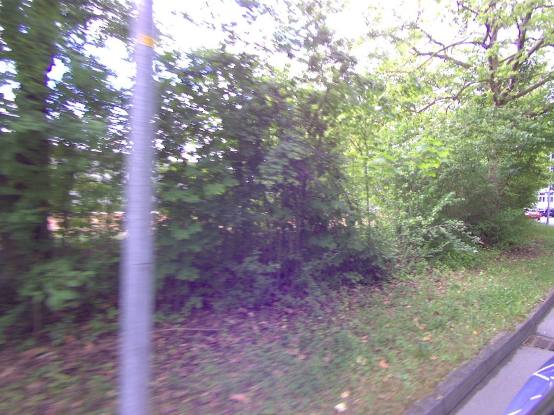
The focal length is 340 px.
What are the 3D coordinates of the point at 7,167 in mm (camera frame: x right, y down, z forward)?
(-1909, -275, 2387)

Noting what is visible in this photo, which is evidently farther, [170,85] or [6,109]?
[6,109]

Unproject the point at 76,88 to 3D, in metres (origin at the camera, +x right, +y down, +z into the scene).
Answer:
(-1.63, -0.94, 2.75)

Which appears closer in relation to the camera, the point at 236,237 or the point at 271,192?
the point at 236,237

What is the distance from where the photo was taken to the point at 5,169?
2.37 meters

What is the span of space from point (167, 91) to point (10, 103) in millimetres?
1425

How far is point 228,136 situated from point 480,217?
34.0 feet

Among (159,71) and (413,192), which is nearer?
(159,71)

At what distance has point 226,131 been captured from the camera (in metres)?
3.49

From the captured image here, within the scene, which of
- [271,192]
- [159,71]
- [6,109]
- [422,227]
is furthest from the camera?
[422,227]

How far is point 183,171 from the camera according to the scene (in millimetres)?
3915

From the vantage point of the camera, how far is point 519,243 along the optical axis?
1129 centimetres

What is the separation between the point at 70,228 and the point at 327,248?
3.19 metres

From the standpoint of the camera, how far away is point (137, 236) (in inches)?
133

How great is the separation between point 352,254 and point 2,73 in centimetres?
593

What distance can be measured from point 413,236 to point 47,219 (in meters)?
6.77

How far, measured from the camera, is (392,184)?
7873 millimetres

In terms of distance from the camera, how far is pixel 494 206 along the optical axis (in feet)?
37.0

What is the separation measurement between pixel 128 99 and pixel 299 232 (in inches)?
97.6

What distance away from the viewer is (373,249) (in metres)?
5.73

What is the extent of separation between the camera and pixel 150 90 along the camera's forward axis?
1.64m

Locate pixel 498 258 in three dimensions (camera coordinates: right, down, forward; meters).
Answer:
(5.60, 1.24, 8.85)

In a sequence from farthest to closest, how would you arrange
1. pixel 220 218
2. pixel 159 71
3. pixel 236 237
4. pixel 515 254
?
1. pixel 515 254
2. pixel 236 237
3. pixel 220 218
4. pixel 159 71
